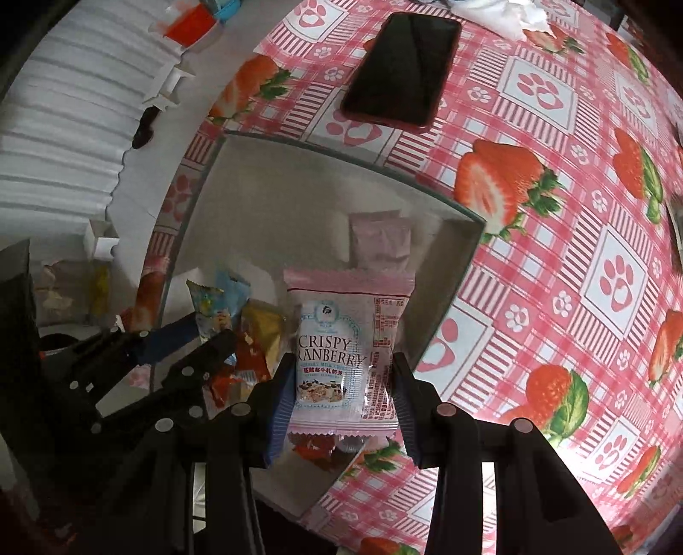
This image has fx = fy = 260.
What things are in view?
Snack packets, a tray, a phone, a patterned tablecloth, black gripper
Find the depth of the spot at pixel (305, 121). Answer in centimeters. Roughly is fine.
20
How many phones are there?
There is one phone.
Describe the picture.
A black gripper holds a pink and white snack packet over a grey tray with other wrapped snacks, on a table with a red and white strawberry-print cloth and a phone.
Distance, the pink packet @ (380, 239) to the strawberry-print tablecloth @ (555, 222) (centimeters)? Roughly is fine.
14
Report the depth value at the spot at pixel (294, 151). Answer in centimeters. Roughly is fine.
17
